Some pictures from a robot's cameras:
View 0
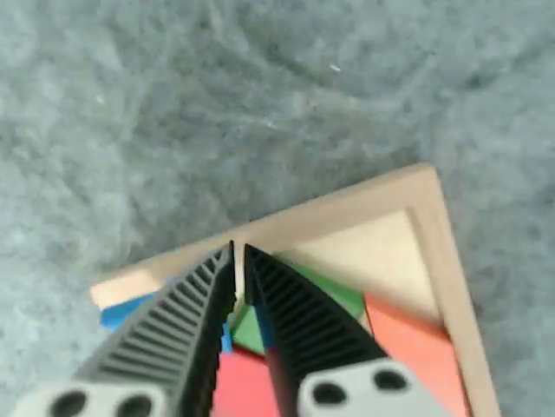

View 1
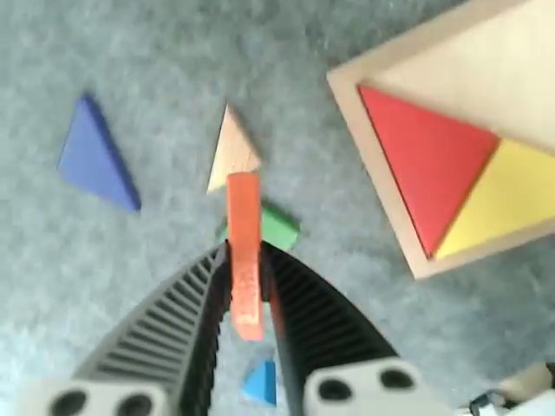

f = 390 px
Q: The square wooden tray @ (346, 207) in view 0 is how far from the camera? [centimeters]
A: Depth: 12.6 cm.
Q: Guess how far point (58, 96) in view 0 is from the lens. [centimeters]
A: 12.7 cm or so.
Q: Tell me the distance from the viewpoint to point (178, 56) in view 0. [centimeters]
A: I'd estimate 12.1 cm.
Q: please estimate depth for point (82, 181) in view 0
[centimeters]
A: Somewhere near 13.6 cm.
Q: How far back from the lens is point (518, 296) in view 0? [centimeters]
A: Its depth is about 14.2 cm.
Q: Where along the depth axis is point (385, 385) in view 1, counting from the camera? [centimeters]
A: Depth: 7.5 cm.
